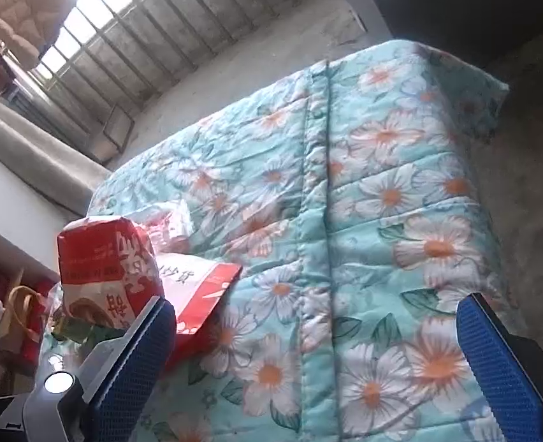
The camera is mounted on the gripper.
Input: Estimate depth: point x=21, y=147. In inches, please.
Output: 52.2in
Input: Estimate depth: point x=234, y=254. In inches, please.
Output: 15.4in
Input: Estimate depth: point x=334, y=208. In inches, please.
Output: 13.9in
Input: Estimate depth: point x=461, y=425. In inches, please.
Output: 7.8in
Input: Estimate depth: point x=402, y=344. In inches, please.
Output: 9.9in
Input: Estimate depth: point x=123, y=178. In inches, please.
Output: 26.1in
